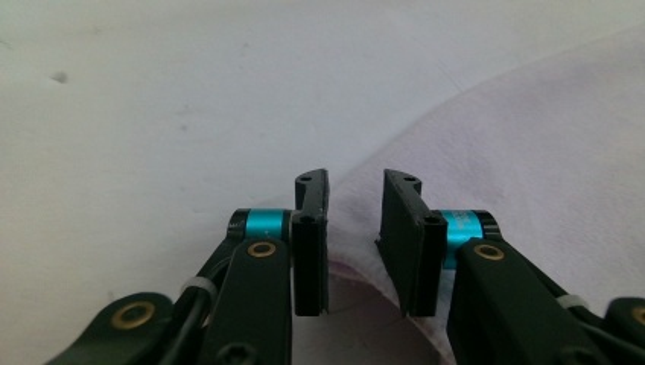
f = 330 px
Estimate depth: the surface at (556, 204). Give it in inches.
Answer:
6.2
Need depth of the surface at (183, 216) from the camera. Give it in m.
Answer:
0.121
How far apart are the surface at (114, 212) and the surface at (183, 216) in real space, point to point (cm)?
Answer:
2.3
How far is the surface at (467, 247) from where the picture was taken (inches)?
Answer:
2.9
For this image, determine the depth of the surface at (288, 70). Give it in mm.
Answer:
171
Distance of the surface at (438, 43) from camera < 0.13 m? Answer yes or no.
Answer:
No.
